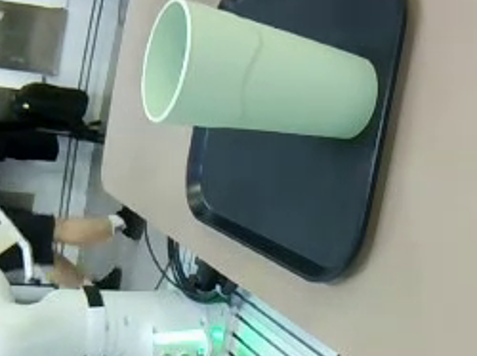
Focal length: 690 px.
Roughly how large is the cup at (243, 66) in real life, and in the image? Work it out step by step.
Physical size ≈ 17.3 cm
Edge pixels: (145, 58), (377, 78)
Size in the image = √((377 − 145)² + (78 − 58)²) = 233 px
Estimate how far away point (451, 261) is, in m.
0.435
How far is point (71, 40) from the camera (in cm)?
410.3
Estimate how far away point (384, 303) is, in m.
0.492
